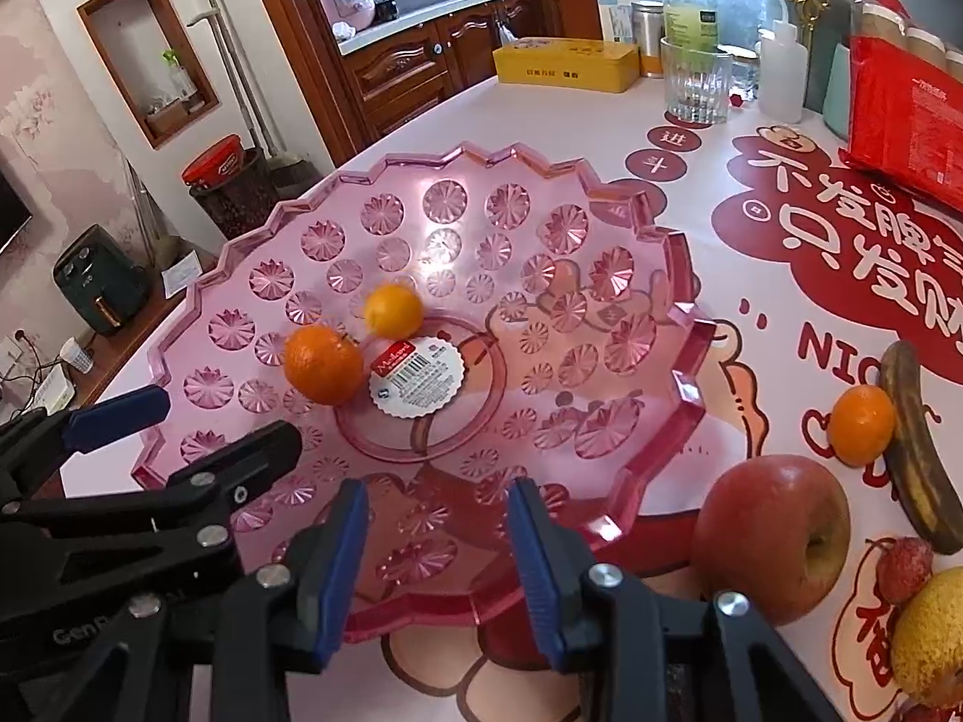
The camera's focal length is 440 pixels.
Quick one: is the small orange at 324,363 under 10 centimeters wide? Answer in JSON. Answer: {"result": true}
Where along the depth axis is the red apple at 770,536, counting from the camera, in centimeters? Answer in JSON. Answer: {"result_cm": 11}
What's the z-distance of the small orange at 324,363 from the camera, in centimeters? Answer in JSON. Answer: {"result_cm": 21}
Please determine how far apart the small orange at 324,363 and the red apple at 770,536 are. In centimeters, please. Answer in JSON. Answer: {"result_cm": 20}
